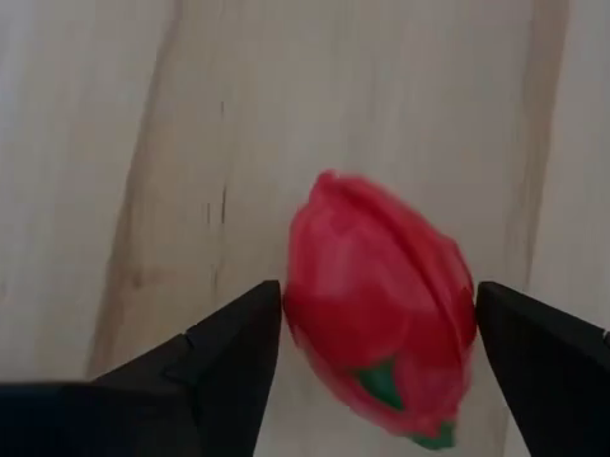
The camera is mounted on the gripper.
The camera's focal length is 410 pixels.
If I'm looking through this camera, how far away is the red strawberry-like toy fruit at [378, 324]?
Roughly 9.4 cm.

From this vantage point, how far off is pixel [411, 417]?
Roughly 9.8 cm.

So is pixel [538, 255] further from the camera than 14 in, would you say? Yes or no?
No.

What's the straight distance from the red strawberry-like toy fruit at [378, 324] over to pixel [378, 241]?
Roughly 1.9 cm.

